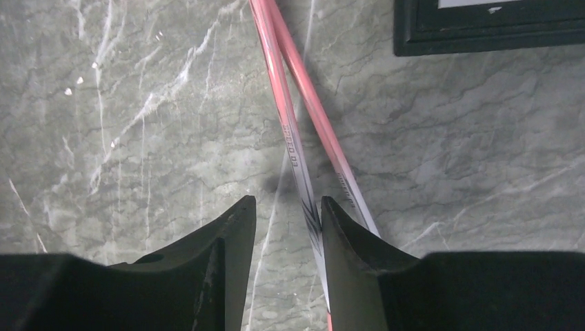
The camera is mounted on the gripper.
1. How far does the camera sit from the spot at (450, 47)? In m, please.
~0.108 metres
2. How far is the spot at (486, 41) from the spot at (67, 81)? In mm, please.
~200 millimetres
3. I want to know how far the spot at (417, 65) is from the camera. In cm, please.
~13.1 centimetres
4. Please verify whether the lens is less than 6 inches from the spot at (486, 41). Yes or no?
Yes
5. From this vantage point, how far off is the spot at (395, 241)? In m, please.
~0.161 metres
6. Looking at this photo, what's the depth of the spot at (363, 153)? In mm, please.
~148 millimetres
